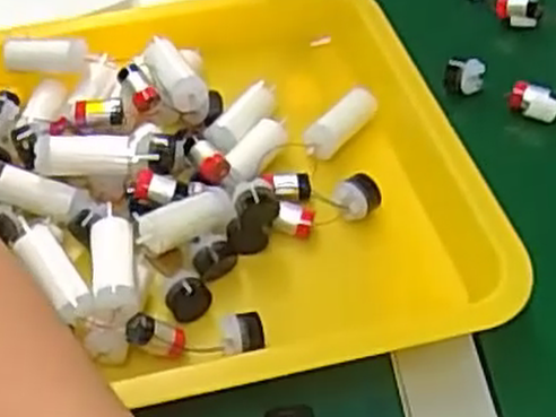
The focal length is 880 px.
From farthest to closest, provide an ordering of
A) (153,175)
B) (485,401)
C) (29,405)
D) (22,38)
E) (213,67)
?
(213,67)
(22,38)
(153,175)
(485,401)
(29,405)

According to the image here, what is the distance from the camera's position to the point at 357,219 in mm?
471

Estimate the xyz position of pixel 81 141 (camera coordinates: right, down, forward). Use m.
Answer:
(-0.101, -0.034, 0.445)

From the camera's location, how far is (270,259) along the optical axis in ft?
1.526

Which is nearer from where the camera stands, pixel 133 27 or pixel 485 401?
pixel 485 401

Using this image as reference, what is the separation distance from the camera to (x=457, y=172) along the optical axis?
1.498 feet

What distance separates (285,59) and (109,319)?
0.757ft

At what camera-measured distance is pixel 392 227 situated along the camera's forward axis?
18.15 inches

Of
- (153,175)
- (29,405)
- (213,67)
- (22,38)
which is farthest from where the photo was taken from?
(213,67)

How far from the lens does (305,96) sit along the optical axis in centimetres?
56.7

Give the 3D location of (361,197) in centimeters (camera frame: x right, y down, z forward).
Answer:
(4.3, -0.6, 46.6)

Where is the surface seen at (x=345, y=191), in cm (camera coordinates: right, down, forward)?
(3.5, -0.9, 47.0)

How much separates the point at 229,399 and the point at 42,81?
231 millimetres

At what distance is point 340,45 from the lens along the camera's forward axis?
56.1 centimetres

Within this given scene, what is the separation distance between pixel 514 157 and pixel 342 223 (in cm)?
15.8

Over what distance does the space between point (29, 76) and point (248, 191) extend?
0.169 metres

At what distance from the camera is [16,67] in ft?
1.680

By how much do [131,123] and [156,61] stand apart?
4.6 centimetres

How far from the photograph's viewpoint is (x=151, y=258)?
434 mm

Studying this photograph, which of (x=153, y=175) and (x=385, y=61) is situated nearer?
(x=153, y=175)

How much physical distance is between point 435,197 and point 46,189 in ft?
0.662

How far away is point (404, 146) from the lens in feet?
1.617

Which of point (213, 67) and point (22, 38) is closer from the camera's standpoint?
point (22, 38)
